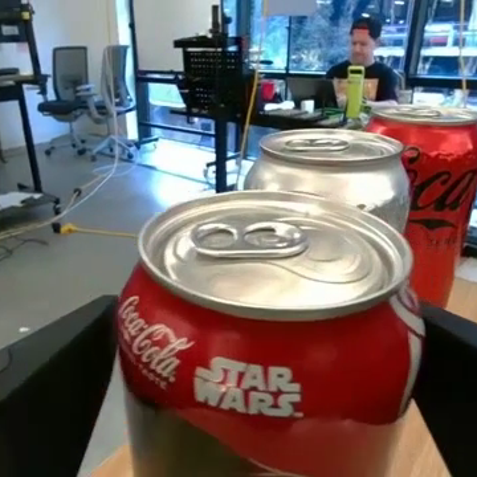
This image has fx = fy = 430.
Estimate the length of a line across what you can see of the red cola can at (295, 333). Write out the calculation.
True size ≈ 5.9 cm
Edges: (119, 333), (423, 333)
Size in the image = 423 - 119 = 304 px
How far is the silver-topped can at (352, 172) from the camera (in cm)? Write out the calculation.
True size ≈ 5.7 cm
Edges: (260, 148), (410, 187)
Size in the image = sqrt((410 - 260)^2 + (187 - 148)^2) = 155 px
Depth = focal length * true size / size in the image = 430 * 5.7 / 155 = 15.8 cm
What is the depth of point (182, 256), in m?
0.087
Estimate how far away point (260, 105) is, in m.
2.357
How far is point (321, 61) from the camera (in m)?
3.399
